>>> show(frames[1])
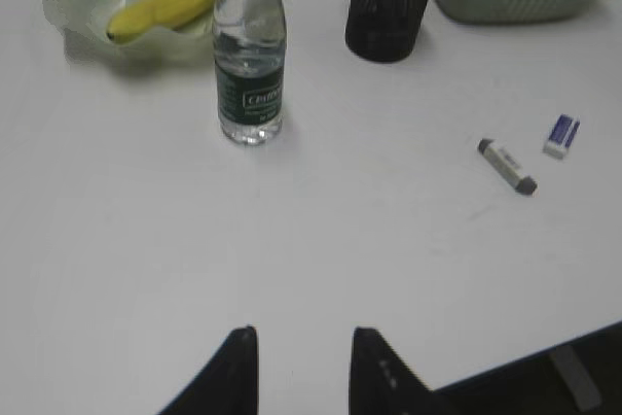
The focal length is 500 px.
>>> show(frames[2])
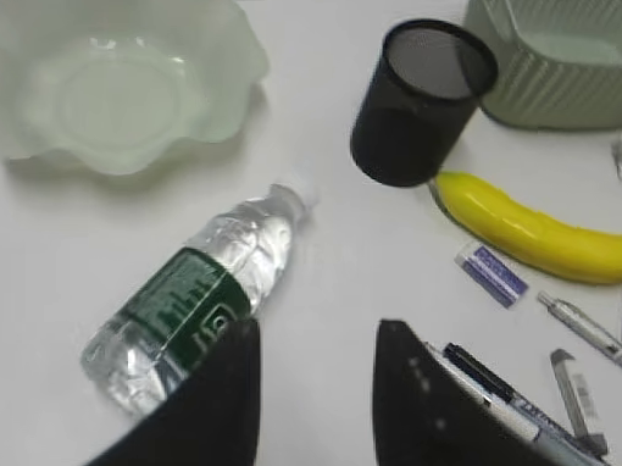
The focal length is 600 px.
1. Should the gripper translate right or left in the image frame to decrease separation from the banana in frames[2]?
right
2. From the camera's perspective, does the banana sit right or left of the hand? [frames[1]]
left
